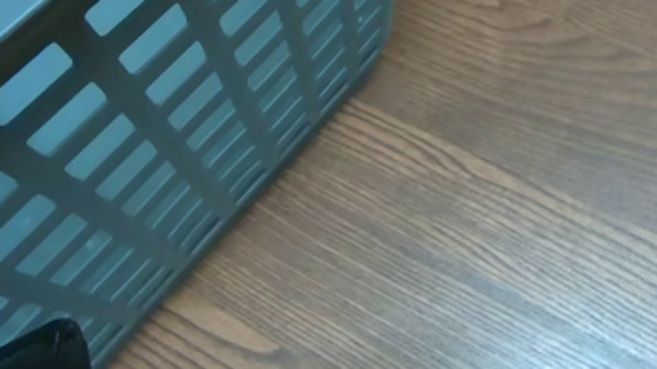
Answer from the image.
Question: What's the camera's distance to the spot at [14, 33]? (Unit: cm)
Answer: roughly 14.0 cm

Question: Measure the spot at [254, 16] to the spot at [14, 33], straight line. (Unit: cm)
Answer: roughly 11.2 cm

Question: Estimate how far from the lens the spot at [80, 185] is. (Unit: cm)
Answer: roughly 22.4 cm

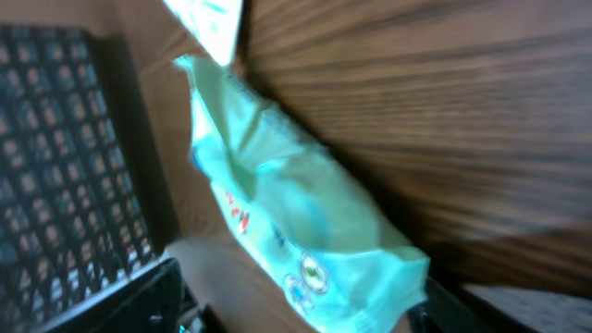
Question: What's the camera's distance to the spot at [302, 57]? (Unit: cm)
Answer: roughly 11.0 cm

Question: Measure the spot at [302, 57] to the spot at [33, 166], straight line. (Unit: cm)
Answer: roughly 37.2 cm

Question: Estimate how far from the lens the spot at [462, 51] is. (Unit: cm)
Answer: roughly 6.7 cm

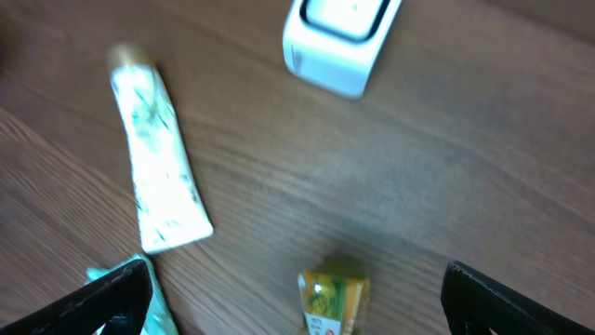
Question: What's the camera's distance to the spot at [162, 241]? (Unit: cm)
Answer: roughly 31.0 cm

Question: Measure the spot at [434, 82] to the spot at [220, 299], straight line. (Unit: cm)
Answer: roughly 31.0 cm

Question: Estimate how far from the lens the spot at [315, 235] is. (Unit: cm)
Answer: roughly 30.0 cm

